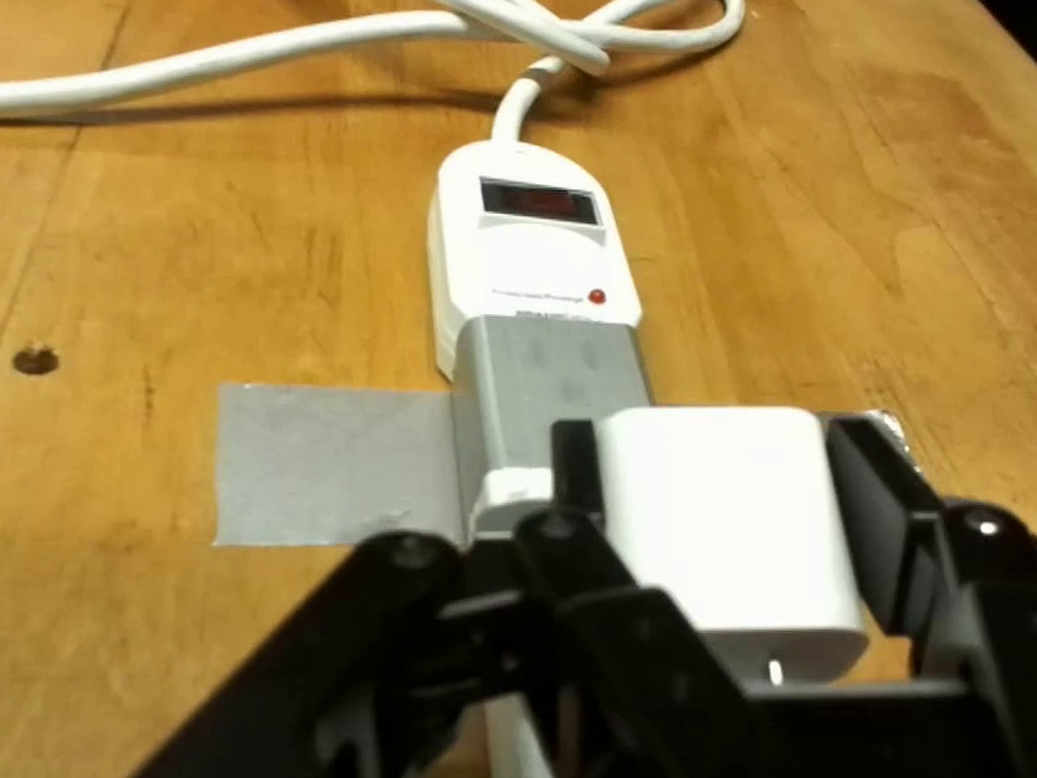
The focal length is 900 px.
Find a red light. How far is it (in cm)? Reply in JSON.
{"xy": [598, 295], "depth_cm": 22.8}
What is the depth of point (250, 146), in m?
0.281
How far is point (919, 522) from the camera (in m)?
0.132
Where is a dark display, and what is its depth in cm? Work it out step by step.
Pixel: (538, 201)
Endpoints: (482, 194), (594, 209)
Apparent span = √((594 − 482)² + (209 − 194)²) = 113 px
Physical span ≈ 3.1 cm
Distance from the camera = focal length × physical span / apparent span = 900 × 3.1 / 113 = 24.7 cm
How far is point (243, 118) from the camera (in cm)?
28.9
